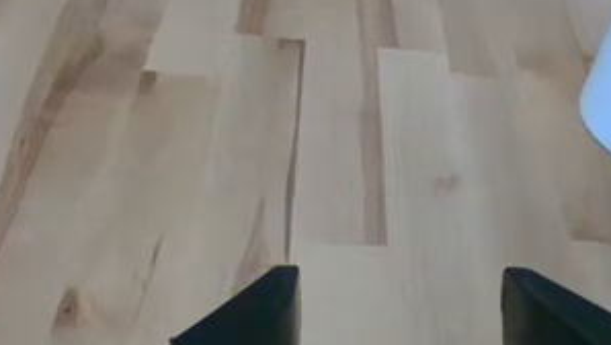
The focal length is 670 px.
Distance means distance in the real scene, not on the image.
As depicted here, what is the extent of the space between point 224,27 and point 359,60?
85mm

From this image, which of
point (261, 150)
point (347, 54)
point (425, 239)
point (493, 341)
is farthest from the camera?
point (347, 54)

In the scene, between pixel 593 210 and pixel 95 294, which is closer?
pixel 95 294

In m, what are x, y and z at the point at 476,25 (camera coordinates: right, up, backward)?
(0.113, 0.096, -0.432)

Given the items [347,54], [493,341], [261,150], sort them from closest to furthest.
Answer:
[493,341]
[261,150]
[347,54]

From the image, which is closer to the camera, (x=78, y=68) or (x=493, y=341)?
(x=493, y=341)

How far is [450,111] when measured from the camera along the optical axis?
36.7 cm

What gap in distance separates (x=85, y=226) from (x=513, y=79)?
10.07 inches

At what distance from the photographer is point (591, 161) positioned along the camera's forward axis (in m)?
0.35

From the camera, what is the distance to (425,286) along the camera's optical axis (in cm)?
28.3

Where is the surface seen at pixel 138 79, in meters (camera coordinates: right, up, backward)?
(-0.090, 0.051, -0.366)

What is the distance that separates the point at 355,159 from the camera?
336 mm

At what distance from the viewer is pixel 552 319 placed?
82 millimetres

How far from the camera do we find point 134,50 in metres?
0.38

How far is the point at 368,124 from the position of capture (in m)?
0.35

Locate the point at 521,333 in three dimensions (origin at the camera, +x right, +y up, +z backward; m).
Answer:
(0.031, -0.023, -0.093)

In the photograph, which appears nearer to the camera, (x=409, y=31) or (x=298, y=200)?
(x=298, y=200)

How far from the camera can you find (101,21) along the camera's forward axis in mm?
401

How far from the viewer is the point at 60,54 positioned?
37.7 cm

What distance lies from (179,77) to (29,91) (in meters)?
0.08

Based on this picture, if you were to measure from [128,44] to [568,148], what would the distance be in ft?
0.84

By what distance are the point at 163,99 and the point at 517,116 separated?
19.6cm

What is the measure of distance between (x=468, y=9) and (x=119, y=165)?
258mm
